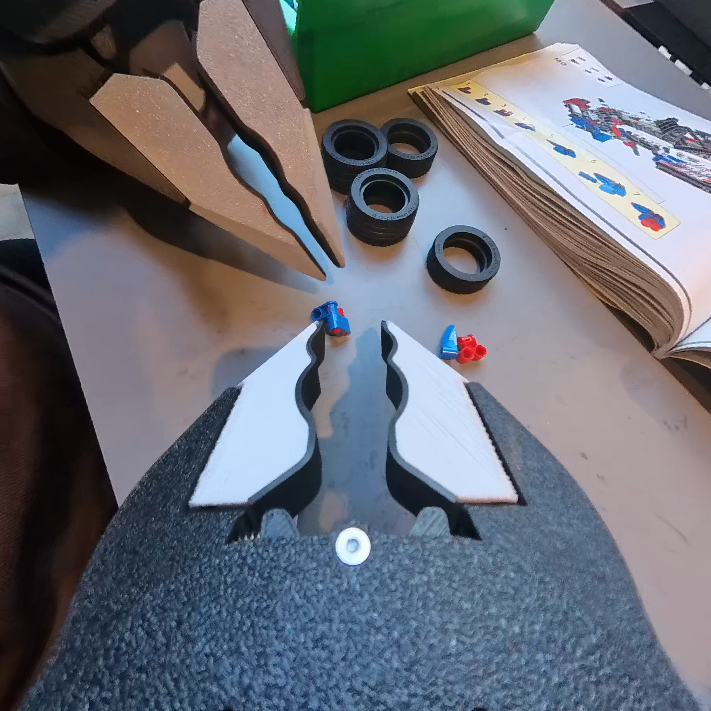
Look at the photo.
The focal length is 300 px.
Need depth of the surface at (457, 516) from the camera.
6.3 centimeters
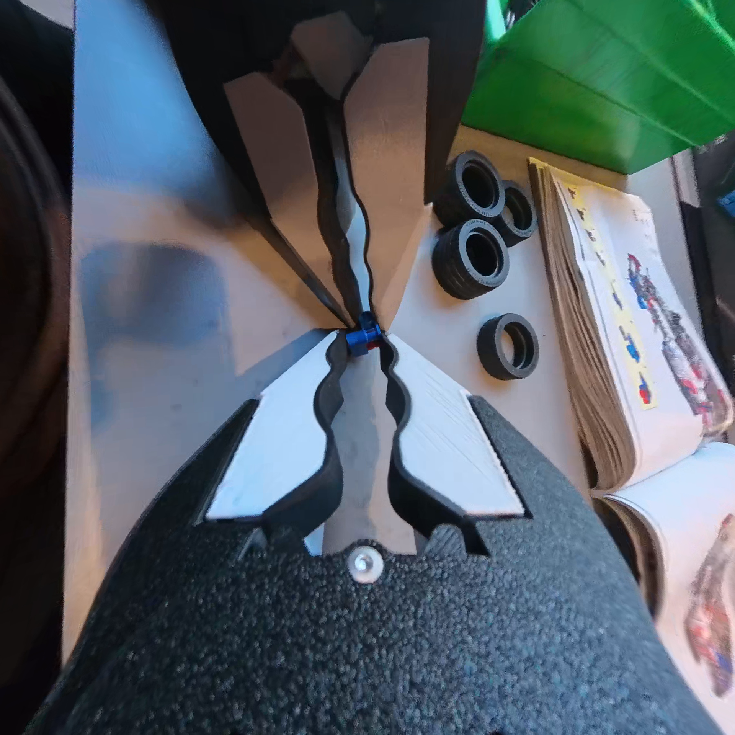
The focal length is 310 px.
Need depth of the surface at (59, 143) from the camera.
16.2 centimeters
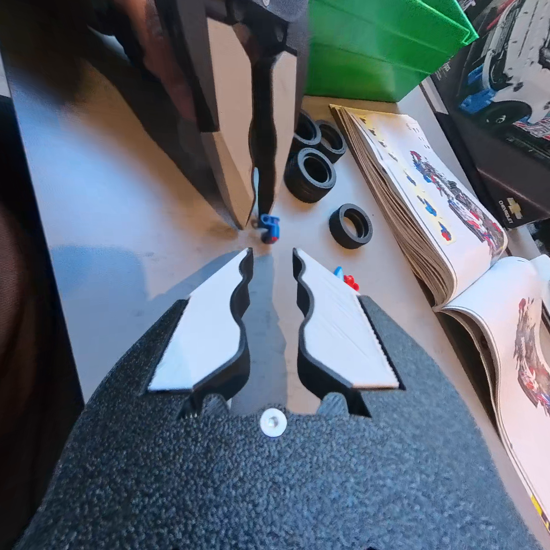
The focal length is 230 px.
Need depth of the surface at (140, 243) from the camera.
13.9 centimeters
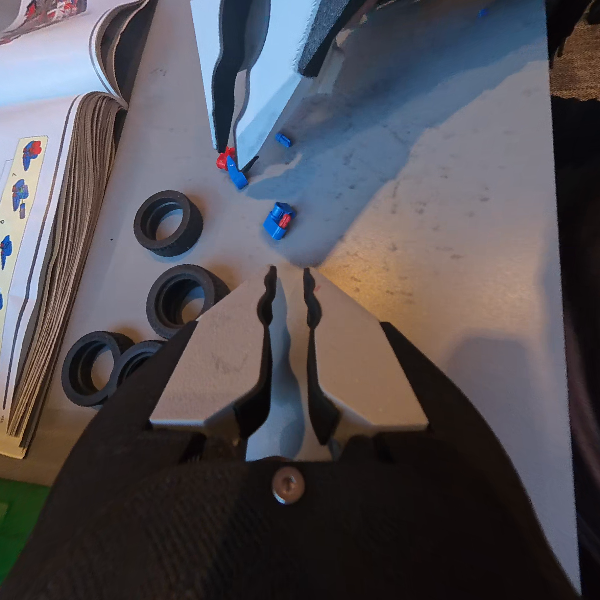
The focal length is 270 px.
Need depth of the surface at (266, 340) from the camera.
8.9 centimeters
